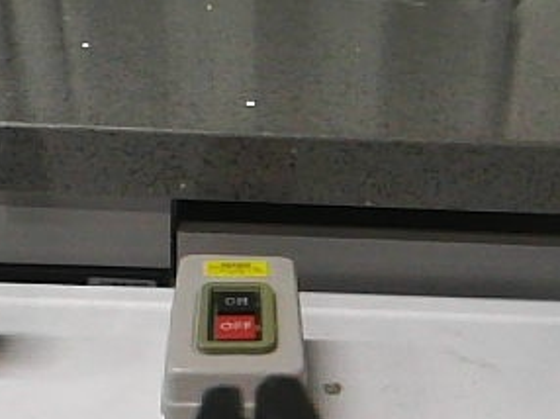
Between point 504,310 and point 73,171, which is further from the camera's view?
point 504,310

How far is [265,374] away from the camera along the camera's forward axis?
0.38m

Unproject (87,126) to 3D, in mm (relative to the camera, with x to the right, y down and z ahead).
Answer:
(-99, -43, 493)

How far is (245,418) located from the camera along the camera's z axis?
4.01 inches

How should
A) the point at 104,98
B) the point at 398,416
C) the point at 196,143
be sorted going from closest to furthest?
1. the point at 398,416
2. the point at 196,143
3. the point at 104,98

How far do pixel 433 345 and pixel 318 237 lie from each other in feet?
0.28

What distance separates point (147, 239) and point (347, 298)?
0.380 ft

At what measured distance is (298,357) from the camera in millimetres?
395

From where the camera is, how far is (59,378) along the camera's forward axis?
0.45 meters

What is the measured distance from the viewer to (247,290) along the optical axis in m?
0.43

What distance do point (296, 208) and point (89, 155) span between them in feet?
0.38

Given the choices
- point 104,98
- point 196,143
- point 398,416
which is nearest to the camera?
point 398,416

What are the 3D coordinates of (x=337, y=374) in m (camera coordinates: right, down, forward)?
(0.028, 0.080, 0.470)

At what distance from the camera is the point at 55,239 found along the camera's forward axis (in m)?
0.53

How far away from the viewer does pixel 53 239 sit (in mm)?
532

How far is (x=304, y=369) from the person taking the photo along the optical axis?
1.278 feet

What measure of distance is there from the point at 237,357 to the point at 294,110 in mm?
184

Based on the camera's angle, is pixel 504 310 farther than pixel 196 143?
Yes

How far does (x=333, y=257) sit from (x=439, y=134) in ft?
0.30

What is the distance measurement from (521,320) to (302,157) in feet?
0.49

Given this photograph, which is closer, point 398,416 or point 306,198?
point 398,416

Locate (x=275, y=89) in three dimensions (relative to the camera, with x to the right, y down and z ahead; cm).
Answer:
(-0.3, -7.1, 57.0)

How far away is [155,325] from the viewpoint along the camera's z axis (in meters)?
0.50
